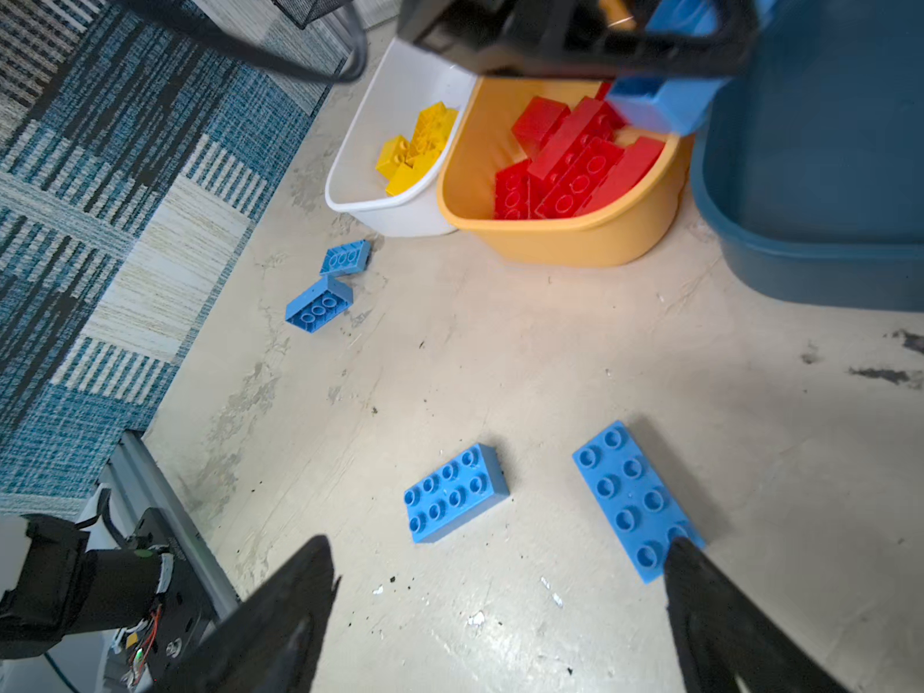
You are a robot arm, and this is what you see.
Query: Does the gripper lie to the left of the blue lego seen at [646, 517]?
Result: Yes
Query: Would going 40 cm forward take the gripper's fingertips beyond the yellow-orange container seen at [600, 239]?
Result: Yes
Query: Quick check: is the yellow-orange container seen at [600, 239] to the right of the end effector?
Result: Yes
